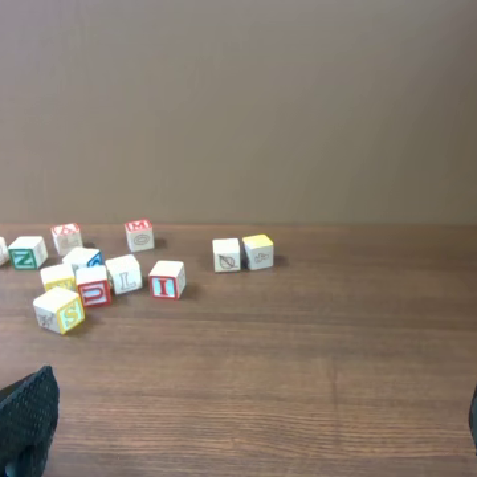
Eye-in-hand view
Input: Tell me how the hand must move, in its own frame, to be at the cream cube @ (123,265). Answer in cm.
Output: left by 15.3, down by 14.8 and forward by 33.3
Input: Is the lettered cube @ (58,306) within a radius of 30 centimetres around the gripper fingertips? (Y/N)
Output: N
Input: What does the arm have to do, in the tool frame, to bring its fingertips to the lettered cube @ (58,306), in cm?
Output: left by 19.1, down by 15.0 and forward by 25.8
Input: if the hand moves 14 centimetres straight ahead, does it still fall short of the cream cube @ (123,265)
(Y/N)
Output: Y
